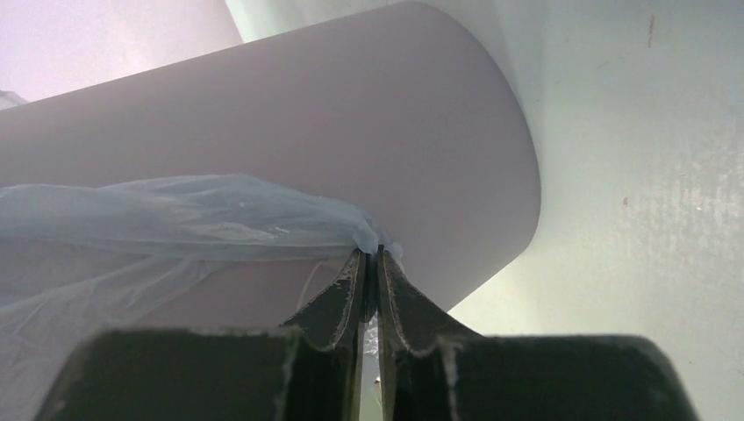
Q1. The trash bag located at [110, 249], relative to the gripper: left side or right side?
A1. left

